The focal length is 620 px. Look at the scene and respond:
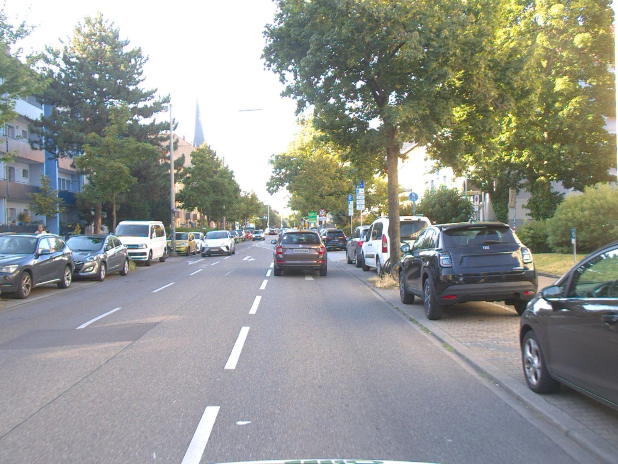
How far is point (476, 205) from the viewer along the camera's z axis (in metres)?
47.4

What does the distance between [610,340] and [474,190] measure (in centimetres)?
4184

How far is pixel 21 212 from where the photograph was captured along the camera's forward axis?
4479 centimetres

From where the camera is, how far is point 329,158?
174 ft

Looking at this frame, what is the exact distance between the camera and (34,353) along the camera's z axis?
800 cm

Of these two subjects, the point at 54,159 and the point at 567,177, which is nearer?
the point at 567,177

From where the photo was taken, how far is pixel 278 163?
60406mm

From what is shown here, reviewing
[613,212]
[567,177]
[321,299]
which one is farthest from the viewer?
[567,177]

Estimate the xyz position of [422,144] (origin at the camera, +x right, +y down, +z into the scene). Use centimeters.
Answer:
(310, -228, 1705)

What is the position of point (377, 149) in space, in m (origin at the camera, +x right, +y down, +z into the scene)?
(1.93, -2.23, 17.66)

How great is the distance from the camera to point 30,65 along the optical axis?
13502mm

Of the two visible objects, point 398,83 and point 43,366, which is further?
point 398,83

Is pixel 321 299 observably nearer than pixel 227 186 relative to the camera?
Yes

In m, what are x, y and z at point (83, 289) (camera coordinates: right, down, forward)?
(-6.42, 1.57, 17.72)

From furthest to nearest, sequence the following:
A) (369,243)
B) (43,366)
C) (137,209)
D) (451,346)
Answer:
(137,209)
(369,243)
(451,346)
(43,366)

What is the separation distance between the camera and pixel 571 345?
5141 mm

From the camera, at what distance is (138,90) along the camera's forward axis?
40.0m

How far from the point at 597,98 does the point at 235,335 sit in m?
26.4

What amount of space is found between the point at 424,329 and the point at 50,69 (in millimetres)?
10379

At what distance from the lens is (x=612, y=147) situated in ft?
95.0

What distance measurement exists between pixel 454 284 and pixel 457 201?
111 ft

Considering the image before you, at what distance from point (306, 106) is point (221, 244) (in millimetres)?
18922

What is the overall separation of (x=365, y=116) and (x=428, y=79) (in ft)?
10.8
